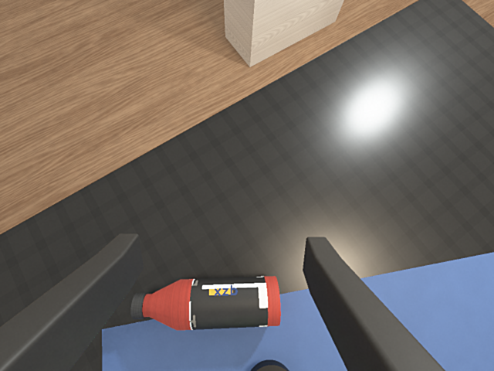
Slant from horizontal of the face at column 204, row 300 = 13 degrees
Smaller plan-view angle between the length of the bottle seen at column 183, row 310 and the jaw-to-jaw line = 3 degrees
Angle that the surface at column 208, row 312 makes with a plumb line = 76 degrees
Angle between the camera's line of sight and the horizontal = 73 degrees
